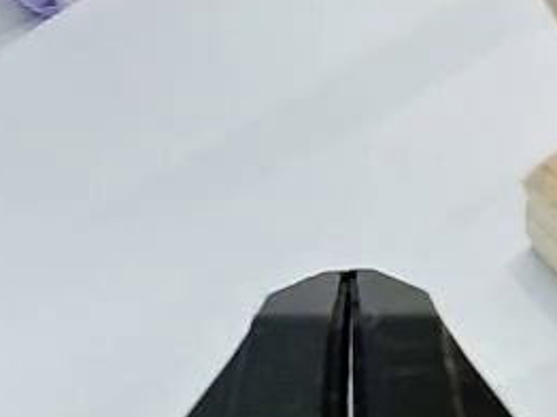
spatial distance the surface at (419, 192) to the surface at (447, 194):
0.8 cm
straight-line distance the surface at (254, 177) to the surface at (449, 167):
6.8 cm
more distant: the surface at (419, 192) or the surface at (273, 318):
the surface at (419, 192)
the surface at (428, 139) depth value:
18.9 cm
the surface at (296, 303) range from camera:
8.4 cm
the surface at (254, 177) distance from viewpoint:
21.7 cm
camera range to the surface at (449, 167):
17.9 cm
